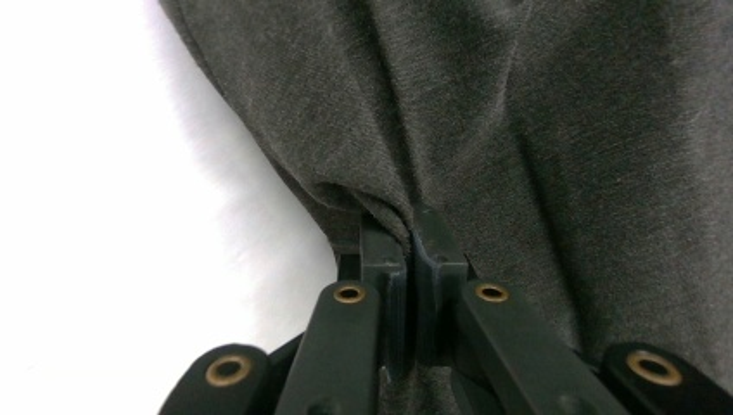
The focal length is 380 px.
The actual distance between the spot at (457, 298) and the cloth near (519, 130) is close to 3.5 inches.
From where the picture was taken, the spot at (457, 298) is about 3.1 inches away.
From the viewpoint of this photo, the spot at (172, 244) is 4.9 inches away.
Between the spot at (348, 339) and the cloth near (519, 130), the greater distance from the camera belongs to the cloth near (519, 130).
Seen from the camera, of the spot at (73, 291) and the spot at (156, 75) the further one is the spot at (156, 75).
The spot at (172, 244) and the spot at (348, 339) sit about 3.5 inches from each other.
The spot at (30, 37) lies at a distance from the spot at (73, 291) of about 3.5 inches.
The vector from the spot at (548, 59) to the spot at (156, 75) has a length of 5.6 inches.
